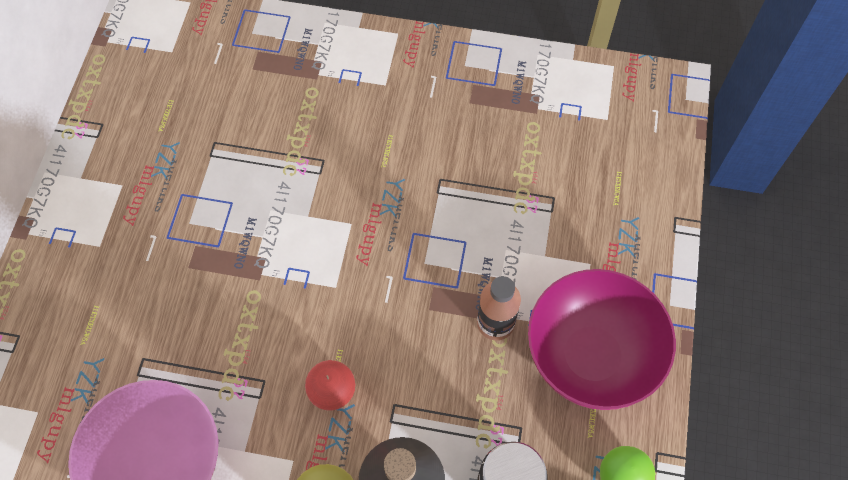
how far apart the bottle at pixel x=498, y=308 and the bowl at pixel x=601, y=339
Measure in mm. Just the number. 174
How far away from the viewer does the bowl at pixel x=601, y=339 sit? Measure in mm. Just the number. 1234
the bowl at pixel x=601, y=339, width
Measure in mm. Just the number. 185
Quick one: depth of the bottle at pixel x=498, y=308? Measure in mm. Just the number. 1150
